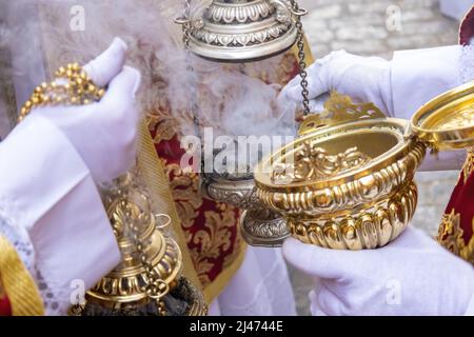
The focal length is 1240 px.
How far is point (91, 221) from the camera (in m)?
1.192
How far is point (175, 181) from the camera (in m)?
1.757
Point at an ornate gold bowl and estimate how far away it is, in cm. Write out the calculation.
Pixel: (346, 183)
Edge pixels: (259, 198), (417, 166)
Apparent span = √((417 - 259)² + (198 - 166)²) = 161 px
Physical span ≈ 16.0 cm
Distance from the camera = focal length · physical span / apparent span = 1240 · 16.0 / 161 = 123.2 cm
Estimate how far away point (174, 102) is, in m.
1.650
